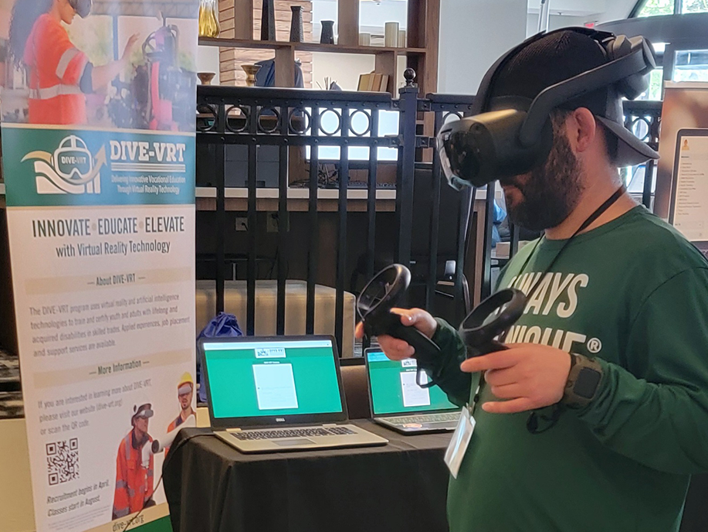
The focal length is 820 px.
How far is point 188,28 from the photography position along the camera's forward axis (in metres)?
2.25

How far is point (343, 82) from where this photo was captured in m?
11.0

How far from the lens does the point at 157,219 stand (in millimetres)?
2237

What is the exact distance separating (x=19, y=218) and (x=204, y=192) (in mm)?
1493

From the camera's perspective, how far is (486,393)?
1262 millimetres

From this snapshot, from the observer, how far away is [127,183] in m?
2.16

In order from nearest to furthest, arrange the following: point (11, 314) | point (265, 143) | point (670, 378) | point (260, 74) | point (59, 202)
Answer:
1. point (670, 378)
2. point (59, 202)
3. point (265, 143)
4. point (11, 314)
5. point (260, 74)

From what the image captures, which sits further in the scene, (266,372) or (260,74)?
(260,74)

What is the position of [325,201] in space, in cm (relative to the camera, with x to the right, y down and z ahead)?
(-12, -28, 360)

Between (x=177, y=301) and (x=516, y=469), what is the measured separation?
1.36 meters

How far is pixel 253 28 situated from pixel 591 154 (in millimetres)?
5221

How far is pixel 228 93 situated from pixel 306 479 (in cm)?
130

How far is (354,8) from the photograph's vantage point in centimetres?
609

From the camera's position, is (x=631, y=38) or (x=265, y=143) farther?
(x=265, y=143)

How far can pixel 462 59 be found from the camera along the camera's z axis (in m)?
7.13

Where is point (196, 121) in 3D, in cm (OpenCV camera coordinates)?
(-51, -47, 266)

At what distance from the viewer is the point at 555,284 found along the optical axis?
118cm

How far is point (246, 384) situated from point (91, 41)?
0.98 meters

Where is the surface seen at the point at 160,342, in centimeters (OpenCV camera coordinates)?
(-53, 21, 227)

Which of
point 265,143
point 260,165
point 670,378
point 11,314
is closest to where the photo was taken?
point 670,378

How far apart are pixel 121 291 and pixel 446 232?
2.00m

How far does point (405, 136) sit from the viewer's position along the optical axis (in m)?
2.87

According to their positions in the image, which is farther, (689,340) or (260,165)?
(260,165)
